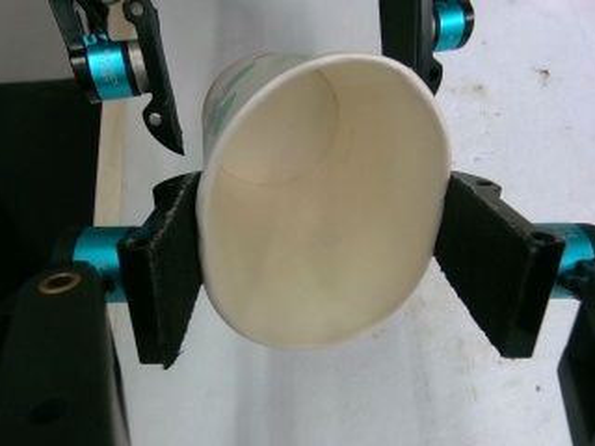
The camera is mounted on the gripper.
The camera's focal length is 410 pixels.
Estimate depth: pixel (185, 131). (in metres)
0.217 m
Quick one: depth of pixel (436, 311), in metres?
0.203 m
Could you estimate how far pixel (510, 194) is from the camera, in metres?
0.230 m
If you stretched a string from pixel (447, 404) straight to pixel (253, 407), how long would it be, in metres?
0.090 m
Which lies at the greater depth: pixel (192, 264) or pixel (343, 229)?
pixel (343, 229)
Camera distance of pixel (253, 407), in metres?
0.178 m
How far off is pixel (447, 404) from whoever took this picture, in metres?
0.189 m
